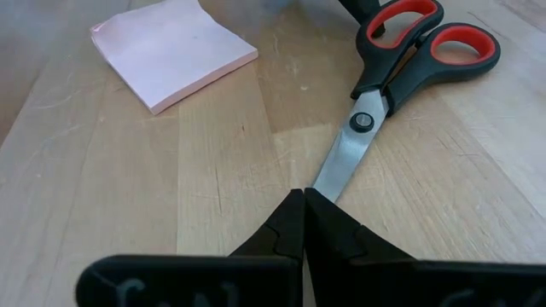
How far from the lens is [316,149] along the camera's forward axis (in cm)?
12.2

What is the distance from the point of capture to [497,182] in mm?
110

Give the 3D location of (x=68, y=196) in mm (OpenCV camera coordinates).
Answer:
(-87, 17, 115)

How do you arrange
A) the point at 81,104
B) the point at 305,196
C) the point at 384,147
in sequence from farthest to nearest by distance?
the point at 81,104 > the point at 384,147 > the point at 305,196

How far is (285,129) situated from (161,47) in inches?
3.55

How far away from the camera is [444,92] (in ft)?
0.460

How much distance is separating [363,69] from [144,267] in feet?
0.498

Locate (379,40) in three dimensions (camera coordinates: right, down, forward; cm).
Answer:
(6.2, -7.0, 16.5)

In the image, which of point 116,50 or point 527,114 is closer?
point 527,114

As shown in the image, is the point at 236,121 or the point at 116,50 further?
the point at 116,50

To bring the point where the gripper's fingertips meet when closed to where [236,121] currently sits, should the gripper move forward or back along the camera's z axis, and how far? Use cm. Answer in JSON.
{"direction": "forward", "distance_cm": 2.4}

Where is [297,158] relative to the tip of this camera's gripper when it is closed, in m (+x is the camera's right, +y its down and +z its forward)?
(-0.001, -0.018, 0.010)

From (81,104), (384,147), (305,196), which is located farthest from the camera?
(81,104)

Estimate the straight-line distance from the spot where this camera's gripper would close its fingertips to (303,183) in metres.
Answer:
0.009

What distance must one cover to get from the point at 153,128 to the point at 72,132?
42 millimetres

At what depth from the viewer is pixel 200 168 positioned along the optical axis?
118mm

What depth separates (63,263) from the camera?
0.101 m

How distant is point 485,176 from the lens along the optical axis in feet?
0.368

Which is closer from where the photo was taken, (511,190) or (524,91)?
(511,190)

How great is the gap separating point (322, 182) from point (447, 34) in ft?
0.380

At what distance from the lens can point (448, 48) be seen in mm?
160

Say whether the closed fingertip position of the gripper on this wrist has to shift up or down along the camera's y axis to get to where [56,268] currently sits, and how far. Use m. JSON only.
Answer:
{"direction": "down", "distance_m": 0.022}

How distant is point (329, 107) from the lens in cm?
13.8

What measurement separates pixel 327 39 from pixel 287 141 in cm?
8.6

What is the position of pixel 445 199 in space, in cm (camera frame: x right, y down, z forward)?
(6.7, 1.7, 10.7)

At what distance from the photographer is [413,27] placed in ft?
0.505
